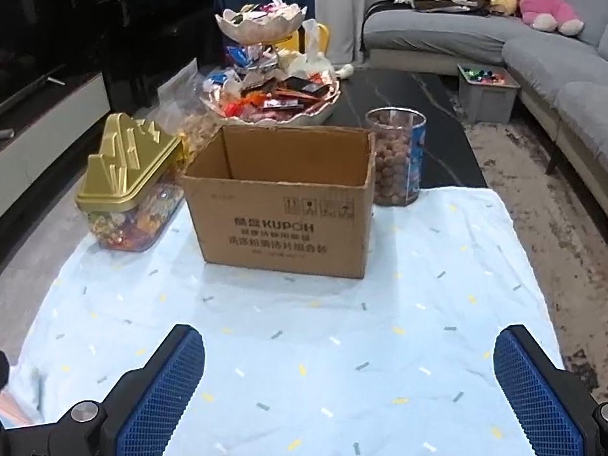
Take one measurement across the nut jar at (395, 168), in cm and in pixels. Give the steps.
Physical span: about 16.9 cm
Opposite edges: (395, 107), (395, 206)
Apparent span = 206 - 107 = 99 px
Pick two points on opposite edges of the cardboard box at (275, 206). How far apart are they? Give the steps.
Physical span: about 21.0 cm
Opposite edges: (272, 270), (280, 126)
Apparent span = sqrt((280 - 272)^2 + (270 - 126)^2) = 144 px
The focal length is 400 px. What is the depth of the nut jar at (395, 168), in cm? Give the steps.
Depth = focal length * physical span / apparent span = 400 * 16.9 / 99 = 68.3 cm
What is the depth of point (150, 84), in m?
2.22
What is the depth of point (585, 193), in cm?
139.6
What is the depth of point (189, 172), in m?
0.49
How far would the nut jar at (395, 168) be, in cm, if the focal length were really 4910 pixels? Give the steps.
Depth = focal length * physical span / apparent span = 4910 * 16.9 / 99 = 838.2 cm
